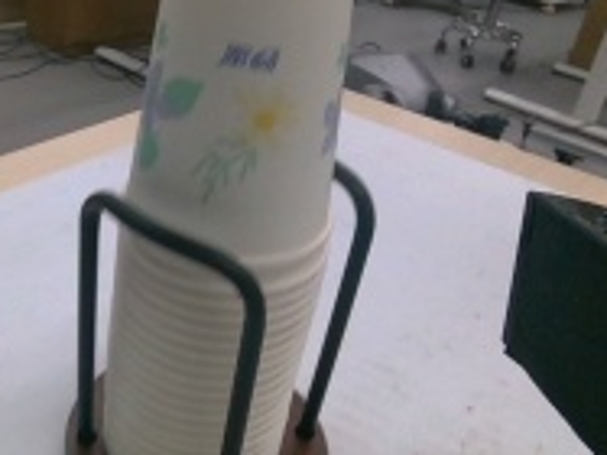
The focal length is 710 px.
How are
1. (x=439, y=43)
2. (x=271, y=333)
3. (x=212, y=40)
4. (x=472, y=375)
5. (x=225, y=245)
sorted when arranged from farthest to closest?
1. (x=439, y=43)
2. (x=472, y=375)
3. (x=271, y=333)
4. (x=225, y=245)
5. (x=212, y=40)

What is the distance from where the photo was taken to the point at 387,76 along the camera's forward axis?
82.24 inches

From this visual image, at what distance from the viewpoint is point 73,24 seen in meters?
2.402

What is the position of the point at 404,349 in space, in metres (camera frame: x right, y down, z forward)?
(0.051, 0.064, 0.386)

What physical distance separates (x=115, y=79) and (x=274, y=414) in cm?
226.6

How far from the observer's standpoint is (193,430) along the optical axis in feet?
0.785

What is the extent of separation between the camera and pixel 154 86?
20.2 centimetres

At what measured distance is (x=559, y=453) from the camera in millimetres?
343

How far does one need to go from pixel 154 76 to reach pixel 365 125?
0.478 metres

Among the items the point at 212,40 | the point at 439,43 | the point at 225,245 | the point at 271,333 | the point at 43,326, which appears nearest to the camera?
the point at 212,40

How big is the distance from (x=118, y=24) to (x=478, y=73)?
1579mm

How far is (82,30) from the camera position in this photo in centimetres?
244.7

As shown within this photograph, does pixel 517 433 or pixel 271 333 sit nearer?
pixel 271 333

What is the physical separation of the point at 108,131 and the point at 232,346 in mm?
417

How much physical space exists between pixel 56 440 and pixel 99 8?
242.9 cm

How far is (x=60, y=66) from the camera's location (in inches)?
93.74

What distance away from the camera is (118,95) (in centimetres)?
224.1

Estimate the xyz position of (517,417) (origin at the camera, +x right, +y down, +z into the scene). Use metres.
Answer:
(0.100, 0.091, 0.359)

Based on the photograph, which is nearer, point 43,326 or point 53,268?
point 43,326

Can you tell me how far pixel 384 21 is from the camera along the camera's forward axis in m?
3.754

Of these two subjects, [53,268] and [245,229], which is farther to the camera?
[53,268]

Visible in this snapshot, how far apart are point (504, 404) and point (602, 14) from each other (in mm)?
3312

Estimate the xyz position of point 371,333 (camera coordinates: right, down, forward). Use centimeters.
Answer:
(3.5, 5.7, 39.1)
